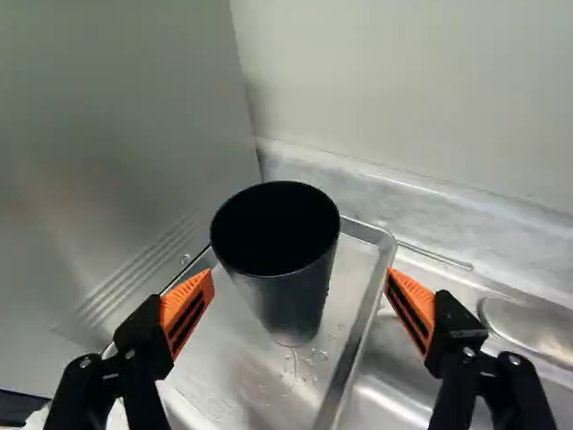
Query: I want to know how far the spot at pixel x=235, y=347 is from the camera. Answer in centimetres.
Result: 24.1 centimetres
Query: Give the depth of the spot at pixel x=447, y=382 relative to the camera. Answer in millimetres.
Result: 84 millimetres
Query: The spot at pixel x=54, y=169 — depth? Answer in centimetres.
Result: 15.2 centimetres
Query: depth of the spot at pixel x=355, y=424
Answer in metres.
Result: 0.327 metres
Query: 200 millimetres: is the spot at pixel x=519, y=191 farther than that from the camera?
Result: yes
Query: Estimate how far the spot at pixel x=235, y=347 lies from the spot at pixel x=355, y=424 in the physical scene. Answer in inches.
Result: 10.4 inches
